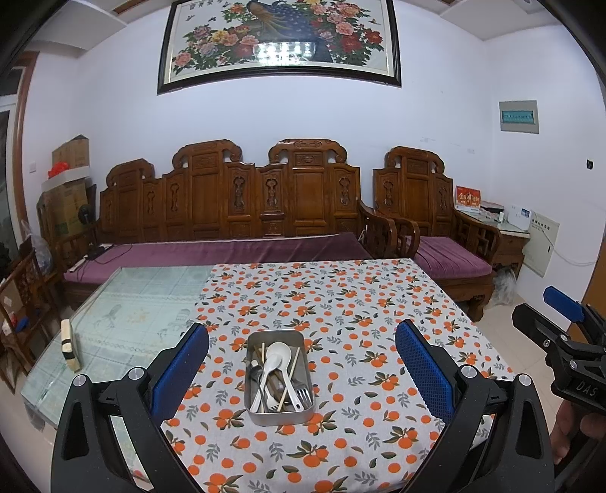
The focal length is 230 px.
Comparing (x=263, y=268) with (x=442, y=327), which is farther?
(x=263, y=268)

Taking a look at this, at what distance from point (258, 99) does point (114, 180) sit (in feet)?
4.317

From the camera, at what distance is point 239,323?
0.600 metres

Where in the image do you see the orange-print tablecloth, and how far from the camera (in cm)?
(364, 322), 60.4 cm

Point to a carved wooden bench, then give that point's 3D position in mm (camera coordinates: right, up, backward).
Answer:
[235, 197], at (-449, 403, -1480)

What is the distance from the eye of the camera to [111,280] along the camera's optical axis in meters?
0.762

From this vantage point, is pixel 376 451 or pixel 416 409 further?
pixel 416 409

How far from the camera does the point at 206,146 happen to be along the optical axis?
137.5 cm

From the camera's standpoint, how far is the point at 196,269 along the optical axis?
875mm

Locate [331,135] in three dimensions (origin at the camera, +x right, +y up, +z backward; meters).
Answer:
(0.195, 0.836, -1.426)

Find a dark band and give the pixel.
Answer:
(69, 355)

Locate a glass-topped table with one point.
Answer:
(144, 303)

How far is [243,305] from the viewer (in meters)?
0.674

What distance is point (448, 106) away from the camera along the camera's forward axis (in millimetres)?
1322

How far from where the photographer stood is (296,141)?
1416mm

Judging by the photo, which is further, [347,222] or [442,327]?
[347,222]

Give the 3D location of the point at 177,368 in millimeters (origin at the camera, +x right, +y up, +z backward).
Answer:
(-51, -45, -77)

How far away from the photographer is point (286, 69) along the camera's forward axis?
3.945 ft

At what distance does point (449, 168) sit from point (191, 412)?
81.89 inches

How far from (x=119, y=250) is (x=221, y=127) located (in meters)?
1.164

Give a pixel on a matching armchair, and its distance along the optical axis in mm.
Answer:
(428, 212), 1562 mm

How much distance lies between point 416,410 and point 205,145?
68.13 inches
